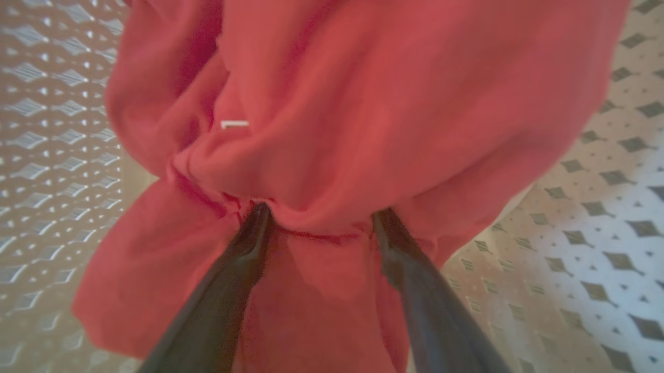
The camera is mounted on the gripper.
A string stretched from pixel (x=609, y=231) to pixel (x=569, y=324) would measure 88 mm.
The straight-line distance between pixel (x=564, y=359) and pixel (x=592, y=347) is 25 mm.
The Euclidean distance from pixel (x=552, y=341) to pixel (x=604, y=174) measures 150 mm.
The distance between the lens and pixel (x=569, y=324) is 200 mm.
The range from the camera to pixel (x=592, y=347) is 201 mm.
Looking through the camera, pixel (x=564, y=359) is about 208 mm away.
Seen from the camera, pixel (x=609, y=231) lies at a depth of 175 mm.
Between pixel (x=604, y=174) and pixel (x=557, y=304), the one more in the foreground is pixel (x=604, y=174).
